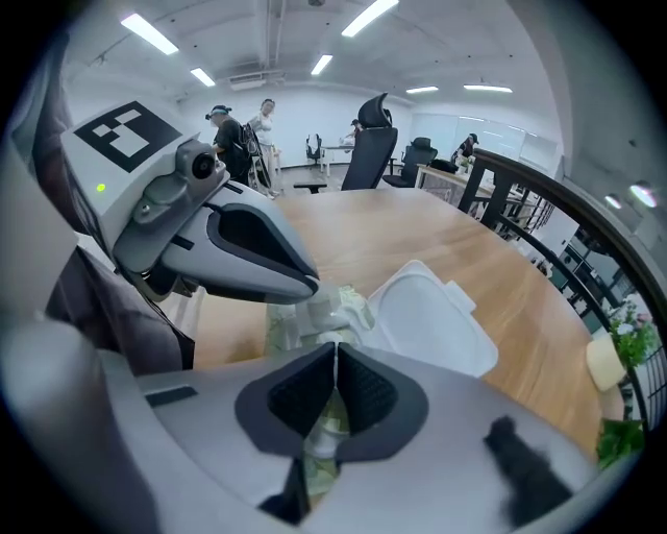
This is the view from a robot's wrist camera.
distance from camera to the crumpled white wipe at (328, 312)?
~5.2 inches

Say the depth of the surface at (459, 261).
~11.4 inches

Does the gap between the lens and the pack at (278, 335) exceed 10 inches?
no

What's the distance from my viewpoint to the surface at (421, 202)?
~20.9 inches

